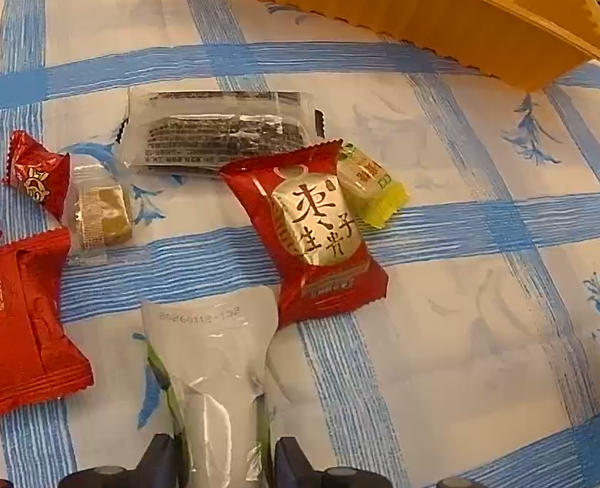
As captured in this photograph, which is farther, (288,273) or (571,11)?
(571,11)

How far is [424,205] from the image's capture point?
247 millimetres

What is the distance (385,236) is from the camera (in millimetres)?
232

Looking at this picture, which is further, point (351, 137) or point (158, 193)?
point (351, 137)

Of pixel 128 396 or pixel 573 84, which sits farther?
pixel 573 84

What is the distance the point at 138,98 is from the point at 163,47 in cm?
6.3

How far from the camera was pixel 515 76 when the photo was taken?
0.32m

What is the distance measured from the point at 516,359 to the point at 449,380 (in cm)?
3.8

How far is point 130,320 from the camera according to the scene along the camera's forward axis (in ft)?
0.61

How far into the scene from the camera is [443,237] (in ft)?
0.79

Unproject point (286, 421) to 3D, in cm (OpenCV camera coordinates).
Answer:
(-0.4, 6.2, 17.9)

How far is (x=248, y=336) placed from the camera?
16.1 centimetres

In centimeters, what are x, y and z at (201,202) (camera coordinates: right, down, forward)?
(-4.1, -1.8, 22.0)

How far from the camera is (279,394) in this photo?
7.24 inches

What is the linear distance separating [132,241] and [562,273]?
20.5 cm

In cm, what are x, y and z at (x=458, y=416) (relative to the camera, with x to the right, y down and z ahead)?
(6.4, 6.5, 19.5)

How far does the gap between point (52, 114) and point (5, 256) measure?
94 millimetres

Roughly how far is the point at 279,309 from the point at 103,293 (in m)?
0.07

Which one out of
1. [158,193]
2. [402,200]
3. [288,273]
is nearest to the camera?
[288,273]

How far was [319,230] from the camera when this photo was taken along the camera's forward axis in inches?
7.41

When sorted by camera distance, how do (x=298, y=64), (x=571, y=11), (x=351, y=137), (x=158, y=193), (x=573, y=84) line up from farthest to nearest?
(x=573, y=84), (x=571, y=11), (x=298, y=64), (x=351, y=137), (x=158, y=193)

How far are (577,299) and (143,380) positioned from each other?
0.21 m

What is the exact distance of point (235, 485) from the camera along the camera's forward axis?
0.12 m
